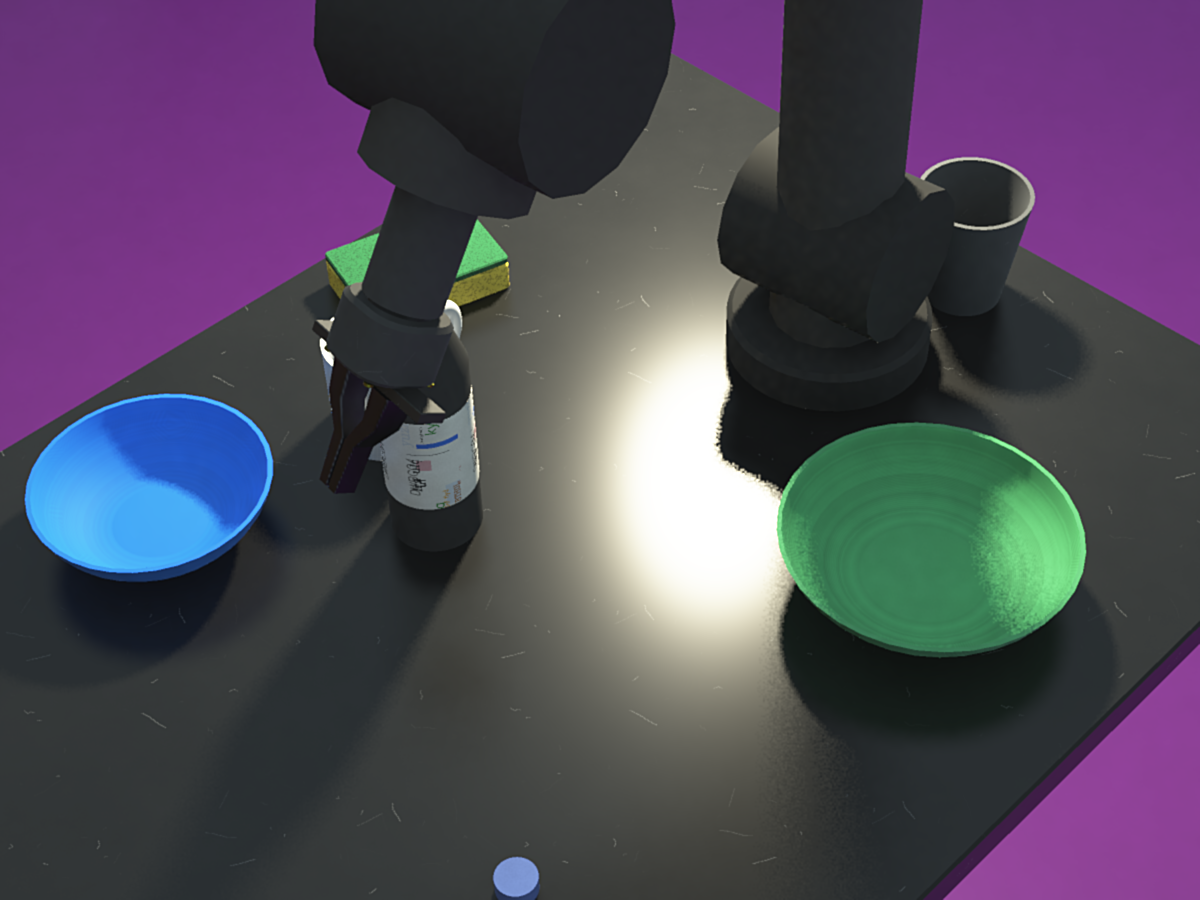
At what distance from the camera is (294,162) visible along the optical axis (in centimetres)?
298.5

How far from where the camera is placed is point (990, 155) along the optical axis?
2.96 meters

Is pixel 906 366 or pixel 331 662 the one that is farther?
pixel 906 366

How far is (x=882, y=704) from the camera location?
3.783 ft

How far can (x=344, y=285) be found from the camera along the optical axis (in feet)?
4.56

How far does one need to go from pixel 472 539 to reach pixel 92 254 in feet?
5.76

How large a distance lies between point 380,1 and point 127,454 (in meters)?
0.55

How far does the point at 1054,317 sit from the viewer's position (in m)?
1.39

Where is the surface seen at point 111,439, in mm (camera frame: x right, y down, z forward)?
(-324, -7, 1286)

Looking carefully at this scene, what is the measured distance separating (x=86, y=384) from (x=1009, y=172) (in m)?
1.62

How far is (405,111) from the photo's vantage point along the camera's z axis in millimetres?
841

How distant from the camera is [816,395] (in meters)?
1.31

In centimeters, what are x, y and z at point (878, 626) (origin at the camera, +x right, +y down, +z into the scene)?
(17.0, 10.8, 118.5)

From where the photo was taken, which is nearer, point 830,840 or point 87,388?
point 830,840

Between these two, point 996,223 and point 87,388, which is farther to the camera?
point 87,388

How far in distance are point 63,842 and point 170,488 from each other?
271 mm

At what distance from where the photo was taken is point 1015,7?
127.70 inches

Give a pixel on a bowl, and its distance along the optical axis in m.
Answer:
[930, 539], 1.238 m
